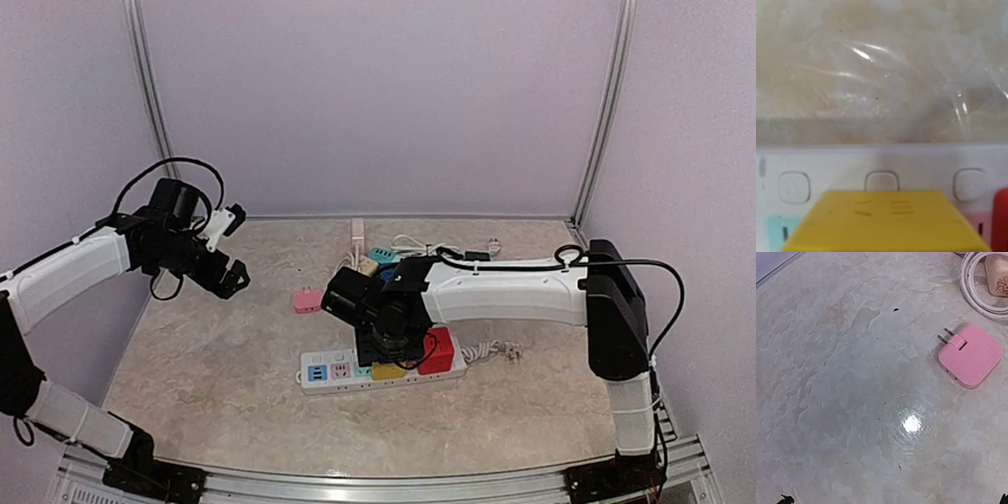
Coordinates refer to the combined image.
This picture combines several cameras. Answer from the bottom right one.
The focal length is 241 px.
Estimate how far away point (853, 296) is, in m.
0.313
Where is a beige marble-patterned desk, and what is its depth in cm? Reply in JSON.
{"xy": [846, 407], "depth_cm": 27.9}
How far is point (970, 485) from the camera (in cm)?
23.9
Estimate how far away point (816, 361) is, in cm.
29.9
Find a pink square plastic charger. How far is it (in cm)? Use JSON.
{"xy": [972, 357], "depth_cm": 25.2}
